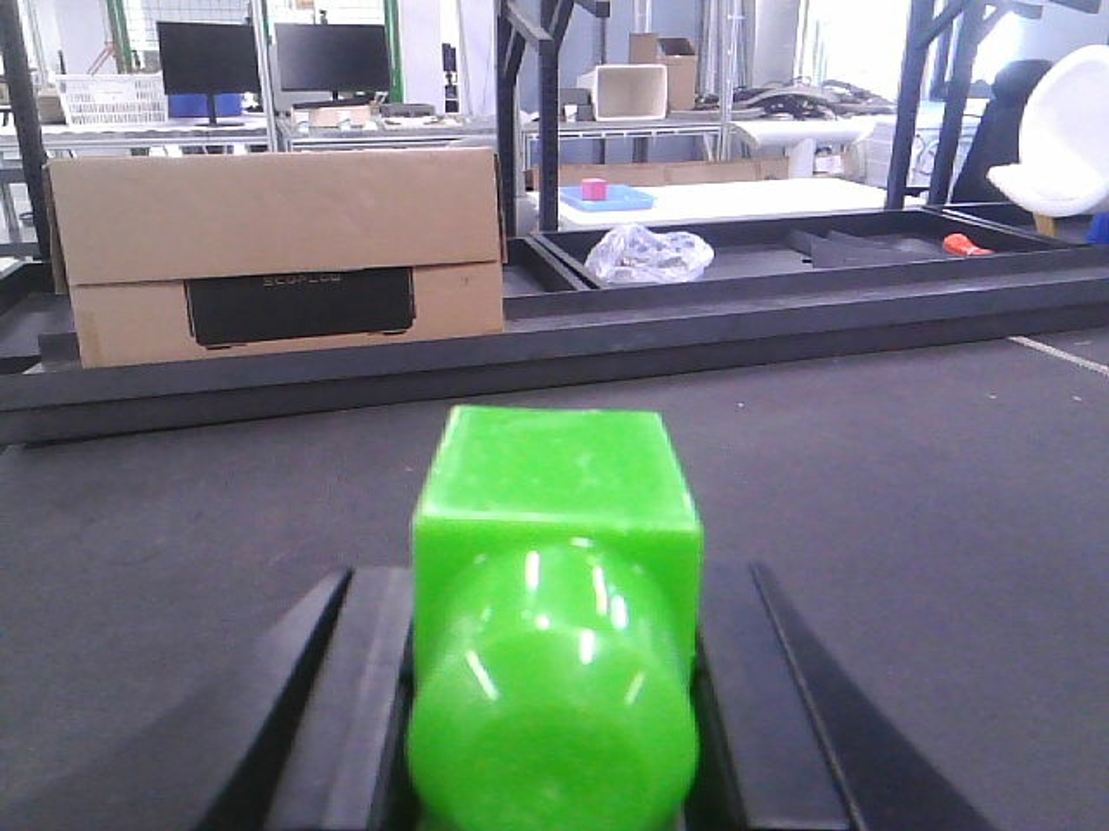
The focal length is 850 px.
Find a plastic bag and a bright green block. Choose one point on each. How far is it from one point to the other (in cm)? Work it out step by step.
Plastic bag: at (633, 255), depth ≈ 172.3 cm
Bright green block: at (557, 528), depth ≈ 8.8 cm
Difference in the image plane ≈ 32.8 cm
Depth difference = 172.3 − 8.8 = 163.5 cm
Distance = √(difference in the image plane² + depth difference²) = √(32.8² + 163.5²) = 166.8 cm
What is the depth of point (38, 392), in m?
0.844
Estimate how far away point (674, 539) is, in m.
0.088
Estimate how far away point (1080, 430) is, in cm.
90.3
